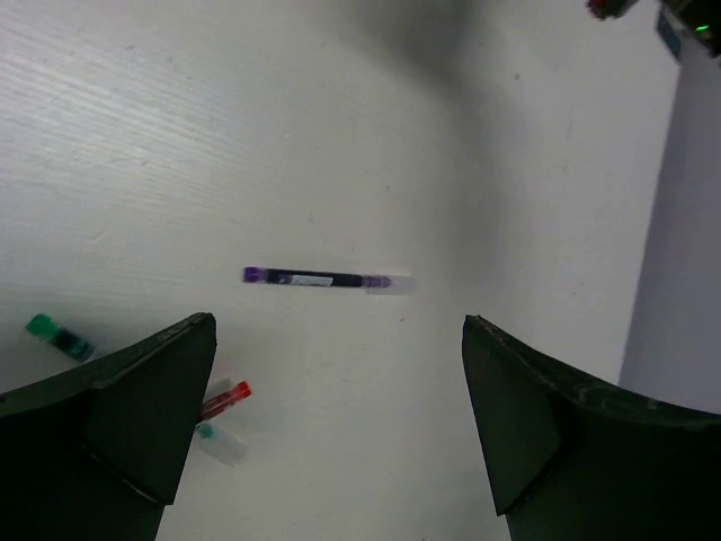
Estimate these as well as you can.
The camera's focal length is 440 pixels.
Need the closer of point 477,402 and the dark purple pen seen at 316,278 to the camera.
Point 477,402

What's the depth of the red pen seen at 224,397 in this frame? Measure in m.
0.249 metres

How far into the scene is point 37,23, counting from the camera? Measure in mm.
189 millimetres

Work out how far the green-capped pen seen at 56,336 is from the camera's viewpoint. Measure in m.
0.205 metres

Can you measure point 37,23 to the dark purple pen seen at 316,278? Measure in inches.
7.3 inches

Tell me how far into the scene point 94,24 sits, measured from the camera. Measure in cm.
20.1 centimetres

